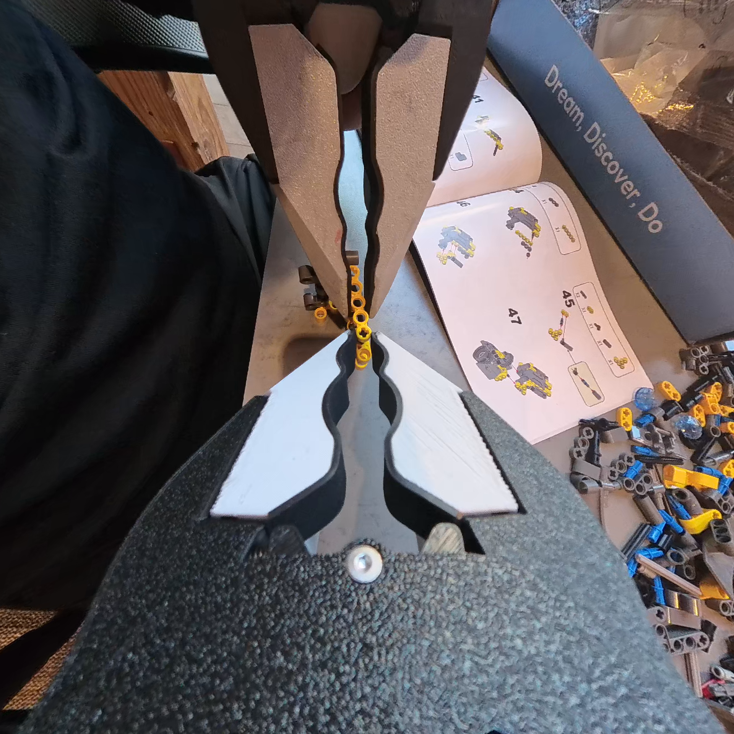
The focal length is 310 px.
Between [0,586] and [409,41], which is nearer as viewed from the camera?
[409,41]

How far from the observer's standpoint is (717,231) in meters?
0.187

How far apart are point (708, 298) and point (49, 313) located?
14.62 inches

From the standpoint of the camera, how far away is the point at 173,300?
18.1cm

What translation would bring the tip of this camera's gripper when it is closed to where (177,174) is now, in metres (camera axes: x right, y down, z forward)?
(-0.129, -0.118, 0.058)

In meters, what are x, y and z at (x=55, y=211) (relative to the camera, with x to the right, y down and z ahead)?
(-0.139, -0.069, 0.138)

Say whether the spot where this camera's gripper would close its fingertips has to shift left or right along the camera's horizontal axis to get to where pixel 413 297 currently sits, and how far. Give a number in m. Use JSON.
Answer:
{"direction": "right", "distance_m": 0.032}

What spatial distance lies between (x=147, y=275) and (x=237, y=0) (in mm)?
127

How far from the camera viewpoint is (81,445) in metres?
0.149

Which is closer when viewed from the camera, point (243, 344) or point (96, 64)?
point (243, 344)

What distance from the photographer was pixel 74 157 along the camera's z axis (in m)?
0.147

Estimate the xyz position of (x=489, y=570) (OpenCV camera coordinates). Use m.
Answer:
(0.020, 0.034, 0.051)

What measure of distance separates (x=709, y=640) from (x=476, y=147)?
0.339 m

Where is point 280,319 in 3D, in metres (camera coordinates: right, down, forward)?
(-0.055, -0.030, 0.198)

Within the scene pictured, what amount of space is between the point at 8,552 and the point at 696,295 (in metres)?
0.432

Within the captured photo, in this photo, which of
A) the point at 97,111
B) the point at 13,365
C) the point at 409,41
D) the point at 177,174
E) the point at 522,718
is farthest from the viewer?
the point at 177,174

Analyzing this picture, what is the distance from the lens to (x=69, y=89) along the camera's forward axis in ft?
0.516

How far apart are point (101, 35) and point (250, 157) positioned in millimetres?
133

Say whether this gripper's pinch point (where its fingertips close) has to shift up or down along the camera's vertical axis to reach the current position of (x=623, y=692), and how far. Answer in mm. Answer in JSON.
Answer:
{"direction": "down", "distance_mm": 55}

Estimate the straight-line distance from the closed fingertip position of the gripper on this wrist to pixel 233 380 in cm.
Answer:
12.0

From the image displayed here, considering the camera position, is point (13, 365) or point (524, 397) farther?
point (524, 397)

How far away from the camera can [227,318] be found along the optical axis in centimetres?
21.3

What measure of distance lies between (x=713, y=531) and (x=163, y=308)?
1.131 ft

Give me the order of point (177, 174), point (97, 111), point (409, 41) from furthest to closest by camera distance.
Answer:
1. point (177, 174)
2. point (97, 111)
3. point (409, 41)

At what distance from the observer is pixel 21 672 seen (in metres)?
0.271

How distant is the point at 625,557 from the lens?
0.573 ft

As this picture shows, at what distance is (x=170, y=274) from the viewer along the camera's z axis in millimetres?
180
